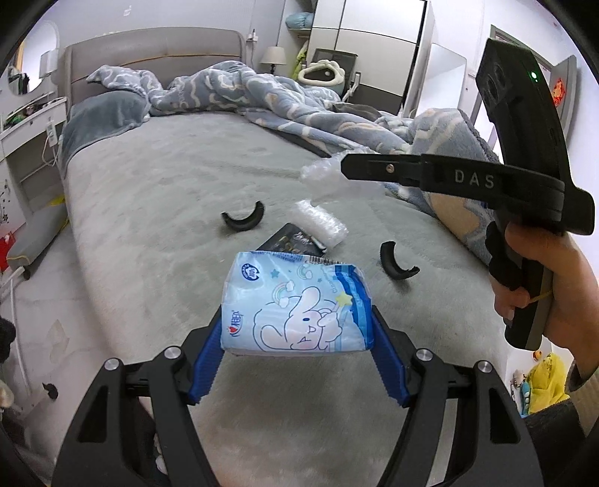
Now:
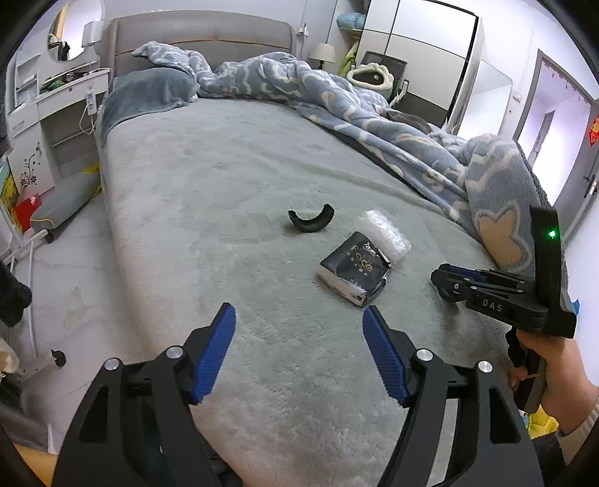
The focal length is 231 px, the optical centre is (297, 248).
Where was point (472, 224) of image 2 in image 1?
[424, 200]
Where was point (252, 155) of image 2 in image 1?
[194, 166]
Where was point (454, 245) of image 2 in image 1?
[403, 223]
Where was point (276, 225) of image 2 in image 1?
[211, 229]
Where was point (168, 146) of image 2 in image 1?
[119, 169]
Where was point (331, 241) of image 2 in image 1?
[265, 236]
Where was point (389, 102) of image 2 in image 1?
[342, 96]
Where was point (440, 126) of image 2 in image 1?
[394, 113]
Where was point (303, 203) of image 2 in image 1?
[239, 205]
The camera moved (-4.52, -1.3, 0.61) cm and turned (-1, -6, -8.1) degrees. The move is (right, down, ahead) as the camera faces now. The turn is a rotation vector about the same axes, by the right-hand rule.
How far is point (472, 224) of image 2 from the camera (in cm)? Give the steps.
In image 1: (424, 200)
Lens distortion: too large to triangulate
Depth: about 32.6 cm
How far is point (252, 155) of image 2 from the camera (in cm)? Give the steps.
In image 1: (194, 166)
Lens distortion: too large to triangulate
Depth: about 38.3 cm
